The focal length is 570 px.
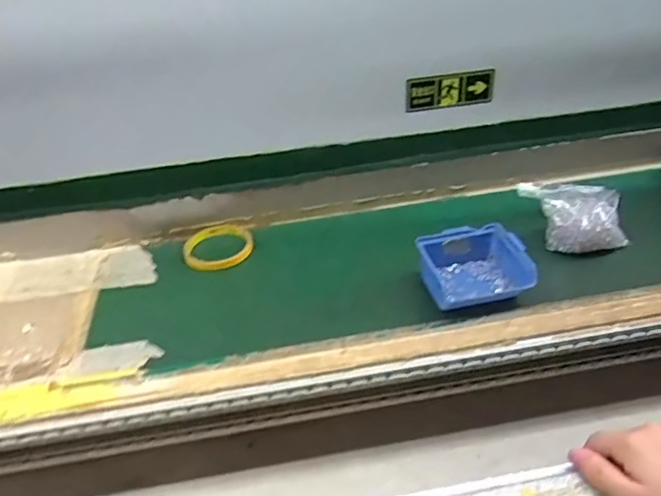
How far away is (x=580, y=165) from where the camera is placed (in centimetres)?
75.6

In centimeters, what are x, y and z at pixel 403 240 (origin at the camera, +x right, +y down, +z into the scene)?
(9.2, -0.9, 71.9)

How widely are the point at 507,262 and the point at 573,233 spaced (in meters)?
0.089

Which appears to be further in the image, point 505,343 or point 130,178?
point 130,178

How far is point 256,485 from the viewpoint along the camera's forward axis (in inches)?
22.85

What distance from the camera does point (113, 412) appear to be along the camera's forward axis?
53.0 centimetres

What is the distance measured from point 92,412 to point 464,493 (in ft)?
1.110

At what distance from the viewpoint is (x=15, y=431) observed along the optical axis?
0.519 m

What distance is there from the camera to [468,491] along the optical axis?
445 millimetres

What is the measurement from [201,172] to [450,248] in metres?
1.428

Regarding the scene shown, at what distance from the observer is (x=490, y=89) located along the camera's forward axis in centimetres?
171.1

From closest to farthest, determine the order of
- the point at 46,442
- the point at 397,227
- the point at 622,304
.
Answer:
1. the point at 46,442
2. the point at 622,304
3. the point at 397,227

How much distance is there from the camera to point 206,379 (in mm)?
545

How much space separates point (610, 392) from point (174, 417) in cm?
45.3

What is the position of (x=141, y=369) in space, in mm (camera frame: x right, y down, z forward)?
(-184, 118, 558)

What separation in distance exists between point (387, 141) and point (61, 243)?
131.0 centimetres

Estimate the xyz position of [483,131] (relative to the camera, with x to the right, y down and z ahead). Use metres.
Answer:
(0.503, -0.385, 1.889)

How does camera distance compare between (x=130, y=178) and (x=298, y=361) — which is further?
(x=130, y=178)

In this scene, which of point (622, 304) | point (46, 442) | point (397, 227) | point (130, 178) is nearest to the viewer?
point (46, 442)

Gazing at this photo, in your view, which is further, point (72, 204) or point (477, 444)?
point (72, 204)

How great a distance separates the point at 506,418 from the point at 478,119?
4.573ft

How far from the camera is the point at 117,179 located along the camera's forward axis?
6.339 ft

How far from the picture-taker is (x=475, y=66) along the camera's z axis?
206.8cm
